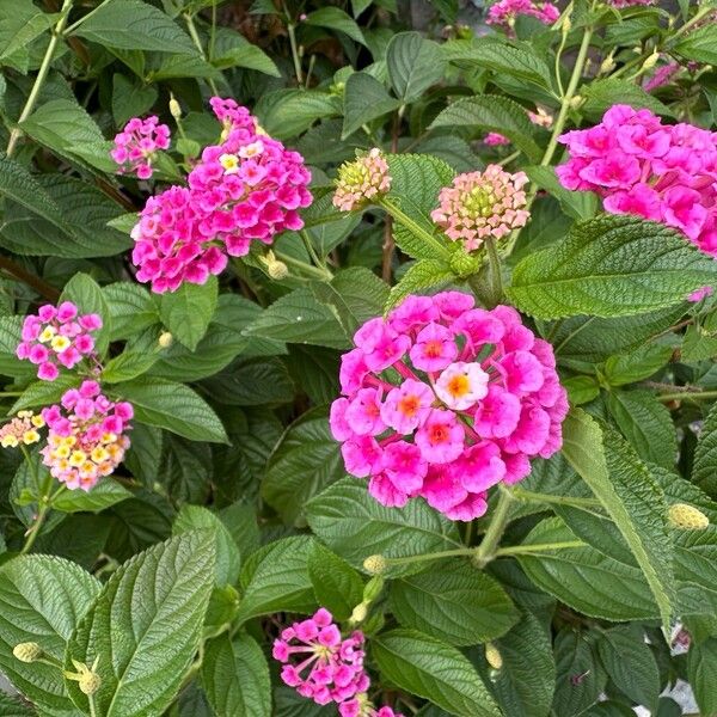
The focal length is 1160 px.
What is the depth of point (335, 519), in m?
0.315
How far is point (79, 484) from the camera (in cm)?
32.6
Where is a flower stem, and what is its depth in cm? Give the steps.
Pixel: (537, 547)
Opposite edges: (494, 553), (586, 543)
Size in pixels = √((586 − 494)² + (553 − 543)²) = 93 px
Real size ≈ 2.5 cm
Depth = focal length × real size ÷ size in pixels = 1160 × 2.5 ÷ 93 = 31.2 cm
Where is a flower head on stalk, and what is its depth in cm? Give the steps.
Pixel: (482, 206)
Opposite edges: (437, 224), (527, 181)
Size in pixels = √((527 − 437)² + (224 − 181)²) = 100 px
Real size ≈ 2.0 cm
Depth = focal length × real size ÷ size in pixels = 1160 × 2.0 ÷ 100 = 23.2 cm
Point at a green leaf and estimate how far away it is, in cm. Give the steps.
Pixel: (625, 500)
Opposite edges: (577, 409), (668, 629)
Size in pixels = √((668 − 577)² + (629 − 409)²) = 238 px
Real size ≈ 4.5 cm
Depth = focal length × real size ÷ size in pixels = 1160 × 4.5 ÷ 238 = 21.9 cm
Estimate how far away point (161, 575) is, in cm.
25.1
